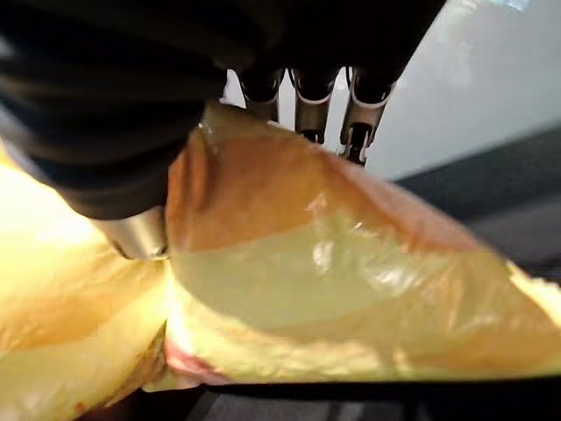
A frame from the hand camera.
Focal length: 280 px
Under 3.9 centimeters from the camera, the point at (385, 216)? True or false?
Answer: false
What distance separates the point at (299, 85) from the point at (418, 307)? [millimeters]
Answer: About 87 millimeters, straight-line.
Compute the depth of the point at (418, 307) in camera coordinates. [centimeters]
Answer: Depth: 8.7 centimeters.
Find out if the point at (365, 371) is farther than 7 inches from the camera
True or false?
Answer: false
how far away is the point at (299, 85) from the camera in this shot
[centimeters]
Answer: Depth: 10.3 centimeters.
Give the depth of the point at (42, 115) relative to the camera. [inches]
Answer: Estimated at 1.8 inches.
